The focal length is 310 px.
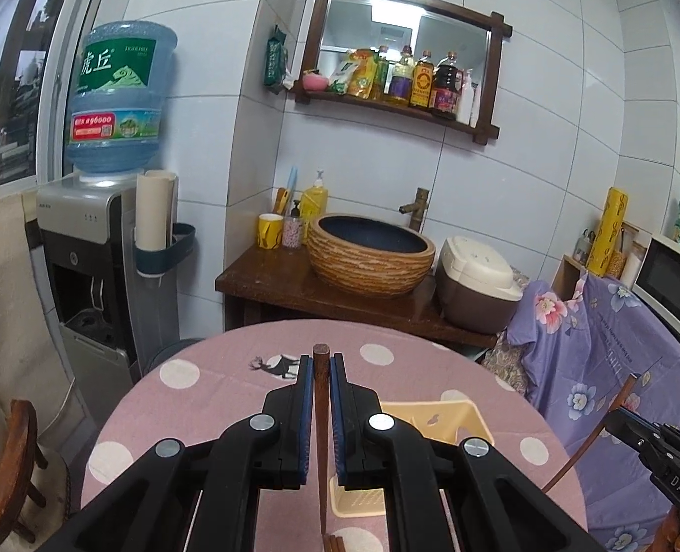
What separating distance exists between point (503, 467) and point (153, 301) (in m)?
0.885

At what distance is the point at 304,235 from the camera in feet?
3.452

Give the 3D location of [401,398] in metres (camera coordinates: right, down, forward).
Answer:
(0.112, 0.215, 0.504)

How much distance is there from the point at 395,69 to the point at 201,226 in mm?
808

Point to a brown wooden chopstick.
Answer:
[320, 430]

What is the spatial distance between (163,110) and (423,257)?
833mm

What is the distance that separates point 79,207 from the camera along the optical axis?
18.74 inches

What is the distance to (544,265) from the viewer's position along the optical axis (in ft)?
3.750

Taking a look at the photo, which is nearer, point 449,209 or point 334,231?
point 334,231

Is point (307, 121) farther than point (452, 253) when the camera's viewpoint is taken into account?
Yes

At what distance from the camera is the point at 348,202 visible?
1.131 metres

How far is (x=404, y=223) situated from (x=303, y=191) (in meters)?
0.403

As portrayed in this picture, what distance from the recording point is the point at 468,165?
3.378 feet

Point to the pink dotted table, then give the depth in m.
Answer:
[221,380], 0.457 m

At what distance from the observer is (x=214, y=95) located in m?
0.642

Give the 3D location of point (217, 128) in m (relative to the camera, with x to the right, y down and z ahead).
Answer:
(-0.309, -0.385, 0.677)

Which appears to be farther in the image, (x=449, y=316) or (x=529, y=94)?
(x=529, y=94)

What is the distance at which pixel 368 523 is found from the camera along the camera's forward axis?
0.281 metres

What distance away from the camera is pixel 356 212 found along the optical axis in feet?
3.752
